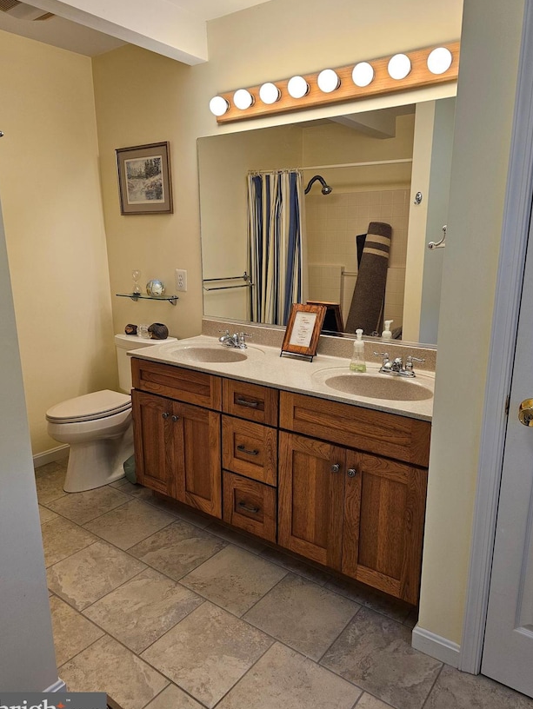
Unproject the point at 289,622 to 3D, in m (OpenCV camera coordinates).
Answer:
(0.08, 0.99, 1.89)

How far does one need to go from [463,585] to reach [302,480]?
2.21ft

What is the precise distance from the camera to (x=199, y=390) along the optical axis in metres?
2.30

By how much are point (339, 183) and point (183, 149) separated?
38.6 inches

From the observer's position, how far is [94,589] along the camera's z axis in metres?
2.07

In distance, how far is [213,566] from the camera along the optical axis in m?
2.21

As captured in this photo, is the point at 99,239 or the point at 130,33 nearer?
the point at 130,33

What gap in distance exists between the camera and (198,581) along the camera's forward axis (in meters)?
2.11

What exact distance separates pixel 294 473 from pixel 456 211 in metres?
1.14

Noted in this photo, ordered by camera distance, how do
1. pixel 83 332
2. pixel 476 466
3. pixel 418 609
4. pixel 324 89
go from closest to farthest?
1. pixel 476 466
2. pixel 418 609
3. pixel 324 89
4. pixel 83 332

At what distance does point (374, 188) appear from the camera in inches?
87.6

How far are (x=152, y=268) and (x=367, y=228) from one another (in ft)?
4.66

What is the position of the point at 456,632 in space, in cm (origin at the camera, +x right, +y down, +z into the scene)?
(62, 91, 168)

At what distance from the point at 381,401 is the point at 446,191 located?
2.96 feet

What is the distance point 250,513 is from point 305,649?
0.61 meters

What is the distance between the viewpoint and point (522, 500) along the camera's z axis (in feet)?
4.89

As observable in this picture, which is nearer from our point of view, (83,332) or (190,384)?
(190,384)

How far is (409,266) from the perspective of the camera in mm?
2170

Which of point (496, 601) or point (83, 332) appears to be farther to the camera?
point (83, 332)

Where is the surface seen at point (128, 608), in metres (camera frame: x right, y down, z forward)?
(-0.53, 0.97, 1.96)

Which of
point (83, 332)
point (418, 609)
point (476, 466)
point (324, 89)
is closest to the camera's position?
point (476, 466)

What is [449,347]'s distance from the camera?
1.54 meters

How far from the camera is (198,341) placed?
2.81 meters
